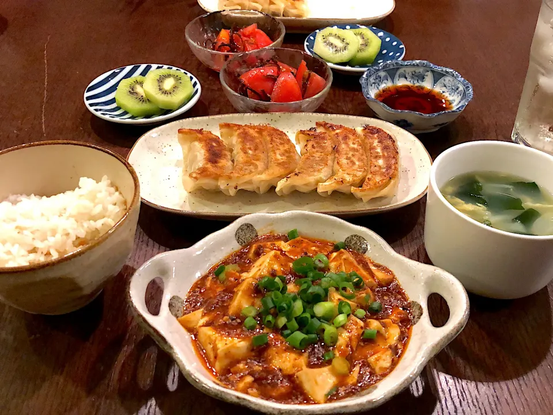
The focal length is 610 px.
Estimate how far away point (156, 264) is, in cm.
41.1
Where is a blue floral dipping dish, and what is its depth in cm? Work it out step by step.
Position in the image: (420, 81)
Opposite edges: (360, 83), (470, 100)
Apparent span = √((470 - 360)² + (100 - 83)²) = 111 px
True span ≈ 10.9 cm
Distance from the camera = focal length × true span / apparent span = 610 × 10.9 / 111 = 59.9 cm
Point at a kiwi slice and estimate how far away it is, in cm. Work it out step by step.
Position in the image: (167, 88)
Opposite edges: (144, 83), (193, 93)
Apparent span = √((193 - 144)² + (93 - 83)²) = 50 px
True span ≈ 4.9 cm
Distance from the camera = focal length × true span / apparent span = 610 × 4.9 / 50 = 59.8 cm
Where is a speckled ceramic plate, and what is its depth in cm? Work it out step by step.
Position in the image: (217, 204)
Opposite edges: (134, 168), (429, 172)
Apparent span = √((429 - 134)² + (172 - 168)²) = 295 px
True span ≈ 25.1 cm
Distance from the camera = focal length × true span / apparent span = 610 × 25.1 / 295 = 51.9 cm
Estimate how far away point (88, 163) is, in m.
0.443
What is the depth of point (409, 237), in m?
0.482
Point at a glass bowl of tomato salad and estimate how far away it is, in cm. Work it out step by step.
Position in the image: (276, 81)
Opposite edges: (220, 80), (331, 81)
Apparent span = √((331 - 220)² + (81 - 80)²) = 111 px
True span ≈ 10.9 cm
Distance from the camera = focal length × true span / apparent span = 610 × 10.9 / 111 = 59.9 cm
